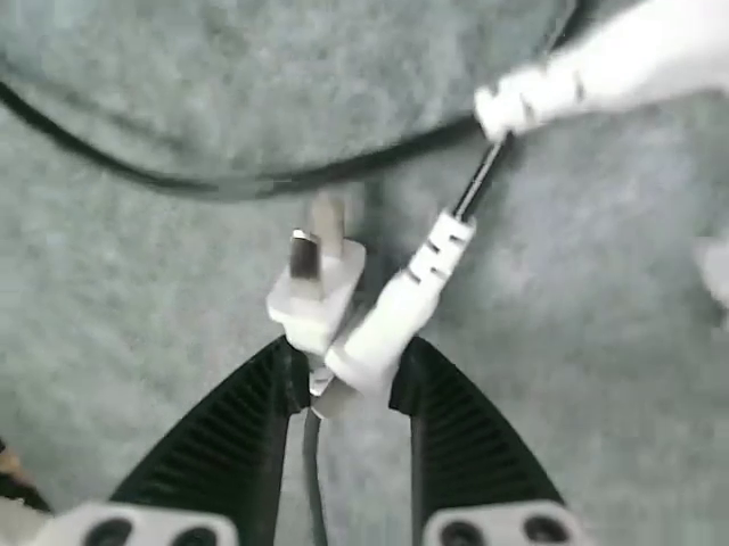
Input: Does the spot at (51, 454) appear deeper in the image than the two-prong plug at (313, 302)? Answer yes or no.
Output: Yes.
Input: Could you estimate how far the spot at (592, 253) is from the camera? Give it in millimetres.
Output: Approximately 126 mm.
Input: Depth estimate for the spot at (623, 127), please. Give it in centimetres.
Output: Approximately 10.9 cm.
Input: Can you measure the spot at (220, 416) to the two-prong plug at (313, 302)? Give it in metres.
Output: Approximately 0.030 m.
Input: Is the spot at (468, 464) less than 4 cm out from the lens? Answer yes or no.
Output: No.
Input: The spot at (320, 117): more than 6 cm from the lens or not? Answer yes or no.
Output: Yes.
